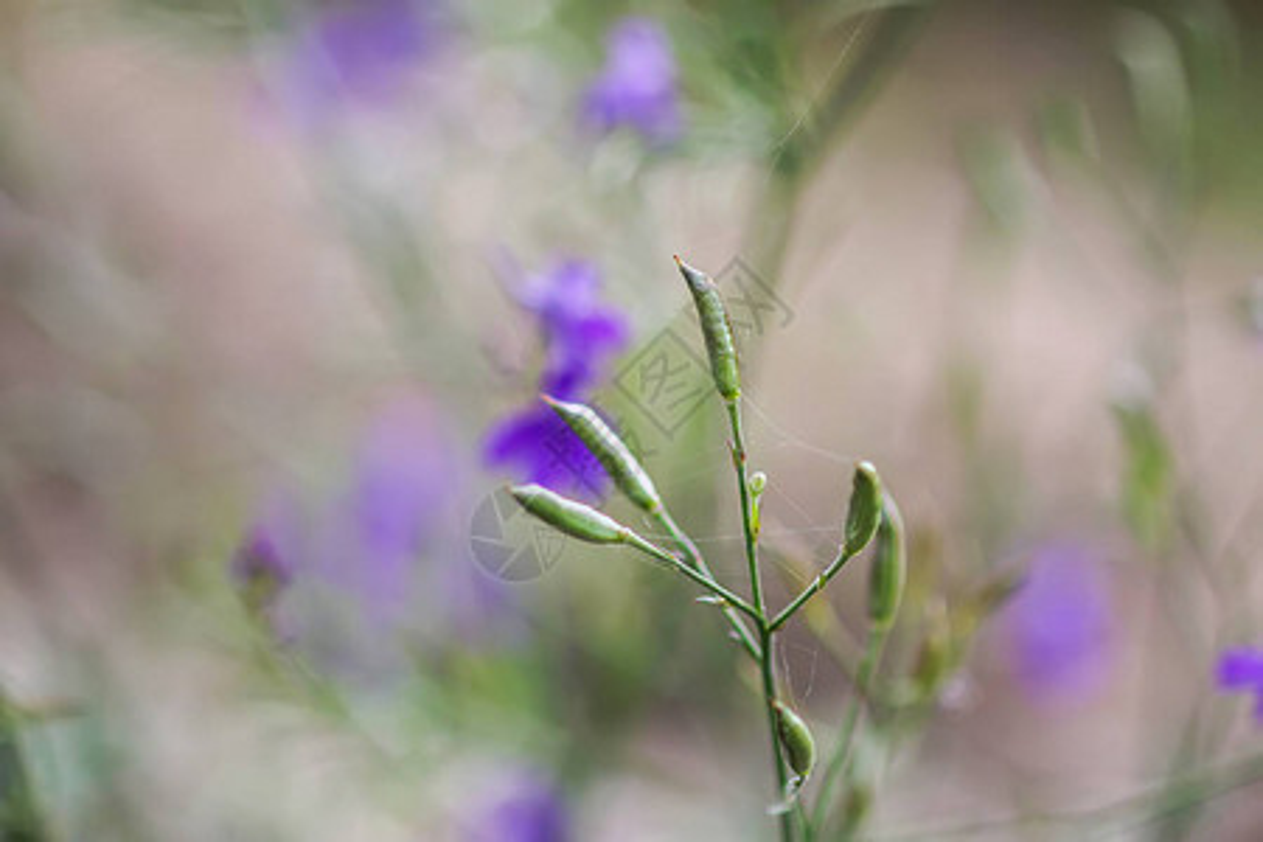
Which is further into the scene, the spot at pixel x=559, y=338 or the slender seed pod at x=714, y=332? Answer: The spot at pixel x=559, y=338
Which is further into the scene, the spot at pixel x=543, y=290 or the green plant stem at x=705, y=571? Answer: The spot at pixel x=543, y=290
Which is further into the scene, the thin branching stem at x=849, y=725 or the spot at pixel x=666, y=602? Answer: The spot at pixel x=666, y=602
